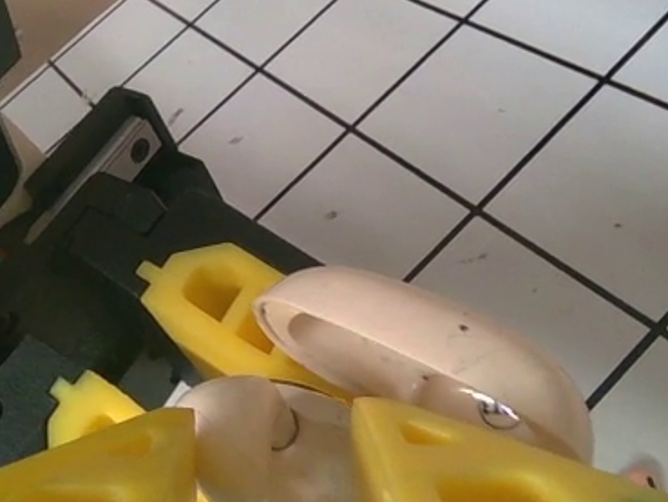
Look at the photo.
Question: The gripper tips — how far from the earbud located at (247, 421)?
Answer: ~0.5 centimeters

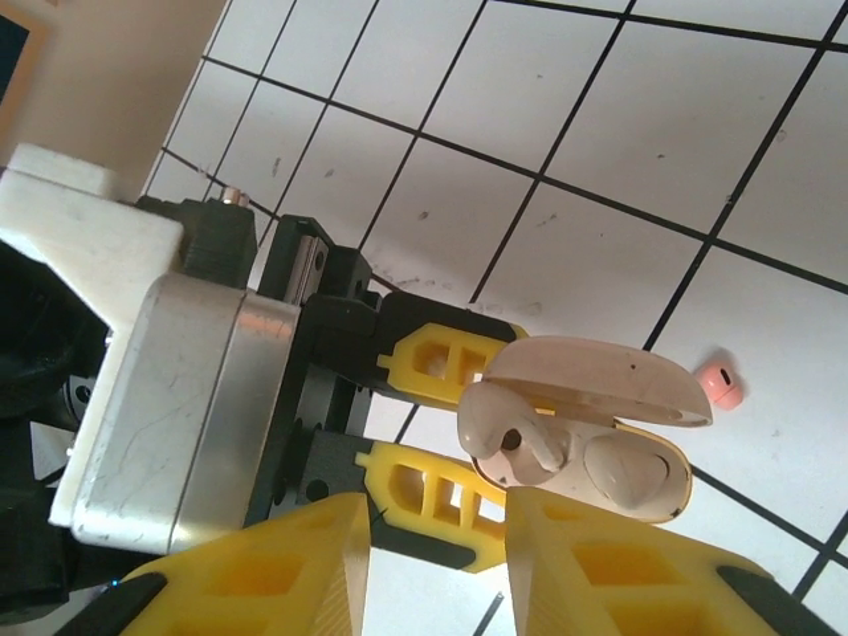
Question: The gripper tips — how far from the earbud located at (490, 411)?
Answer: ~3.7 centimeters

